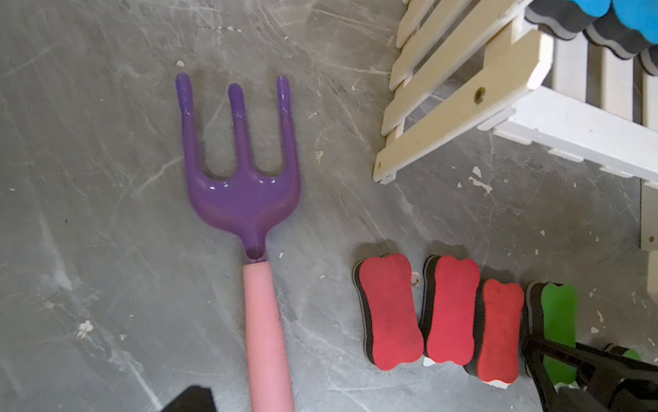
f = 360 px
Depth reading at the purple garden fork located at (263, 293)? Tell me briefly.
0.234 meters from the camera.
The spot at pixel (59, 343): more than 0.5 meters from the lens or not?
No.
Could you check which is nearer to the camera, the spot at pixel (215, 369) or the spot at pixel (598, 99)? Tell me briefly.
Going with the spot at pixel (598, 99).
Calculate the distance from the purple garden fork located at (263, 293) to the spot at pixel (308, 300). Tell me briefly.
About 0.036 meters.
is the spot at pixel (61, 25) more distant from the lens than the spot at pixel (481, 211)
No.
